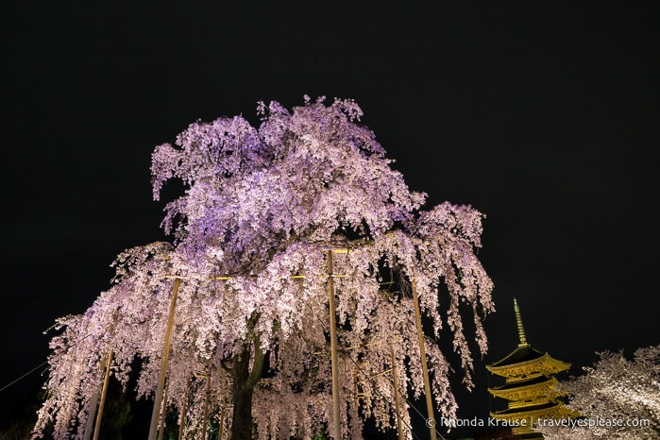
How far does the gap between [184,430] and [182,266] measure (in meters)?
8.89

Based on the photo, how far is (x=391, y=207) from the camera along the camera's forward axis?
10766 mm

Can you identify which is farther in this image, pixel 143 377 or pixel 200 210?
pixel 143 377

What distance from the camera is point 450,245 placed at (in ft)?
34.7

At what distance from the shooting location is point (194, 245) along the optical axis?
10133 mm

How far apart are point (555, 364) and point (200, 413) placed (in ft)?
94.1

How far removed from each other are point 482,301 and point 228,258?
5.75 metres

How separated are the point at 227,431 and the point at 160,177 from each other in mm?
11475

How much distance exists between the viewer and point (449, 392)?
12.6m

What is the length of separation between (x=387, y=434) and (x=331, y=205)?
29234mm

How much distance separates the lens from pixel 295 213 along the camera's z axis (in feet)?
33.4

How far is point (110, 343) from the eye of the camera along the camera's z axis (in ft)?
36.8

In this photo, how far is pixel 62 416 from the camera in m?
11.6

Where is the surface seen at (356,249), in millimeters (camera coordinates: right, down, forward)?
(577, 650, 10414)

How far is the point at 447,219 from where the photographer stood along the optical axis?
10.7 m

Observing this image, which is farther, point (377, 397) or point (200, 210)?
point (377, 397)

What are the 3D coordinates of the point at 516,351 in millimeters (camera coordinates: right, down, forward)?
(14850, 10462, 37875)

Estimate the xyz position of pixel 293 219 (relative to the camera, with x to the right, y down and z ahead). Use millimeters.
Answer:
(-793, -10, 10266)

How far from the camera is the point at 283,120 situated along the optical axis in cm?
1118

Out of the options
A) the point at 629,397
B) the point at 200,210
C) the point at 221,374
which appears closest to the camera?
the point at 200,210

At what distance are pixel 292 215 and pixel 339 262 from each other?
7.41 feet

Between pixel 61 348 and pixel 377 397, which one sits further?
pixel 377 397

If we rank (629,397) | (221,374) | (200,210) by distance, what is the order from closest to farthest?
(200,210), (629,397), (221,374)
